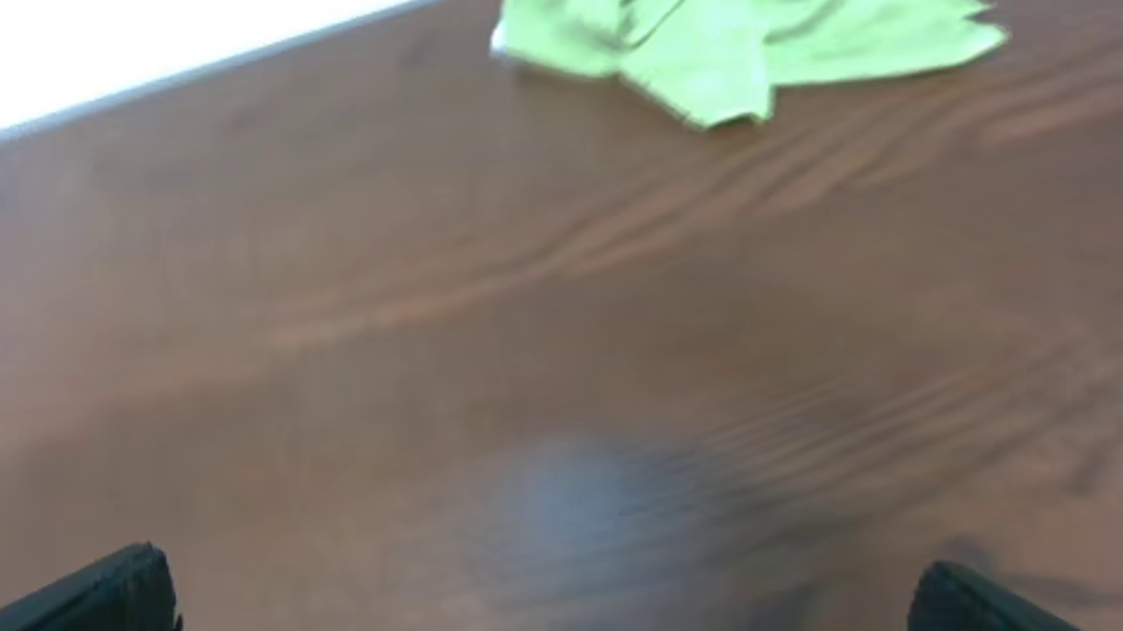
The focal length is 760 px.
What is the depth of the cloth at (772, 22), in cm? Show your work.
True span ≈ 28.6 cm
Endpoints: (502, 22), (978, 22)
Span in pixels = 978 - 502 = 476 px
Depth = focal length * true span / span in pixels = 760 * 28.6 / 476 = 45.7 cm
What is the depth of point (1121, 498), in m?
0.264
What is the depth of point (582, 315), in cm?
36.6
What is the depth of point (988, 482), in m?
0.277
